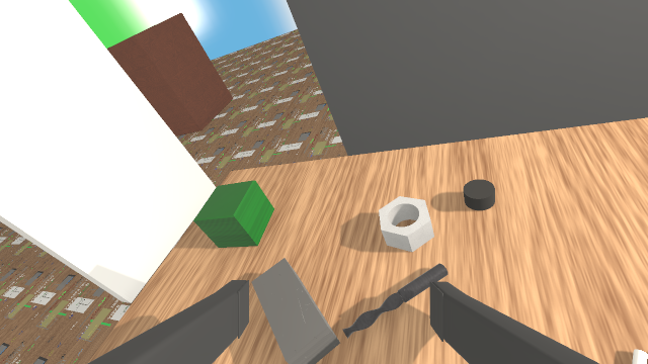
Give me the difference in range between the cap at (479, 194) and the block at (294, 315), the first being farther.

2.8 centimetres more distance.

For this photo, is point (15, 340) or point (505, 212) closer to the camera?

Point (505, 212) is the nearer one.

What's the distance from my viewpoint to the nut at (401, 213)?

Maybe 21.5 centimetres.

Which has the larger depth value, point (593, 86) or point (137, 103)?

point (137, 103)

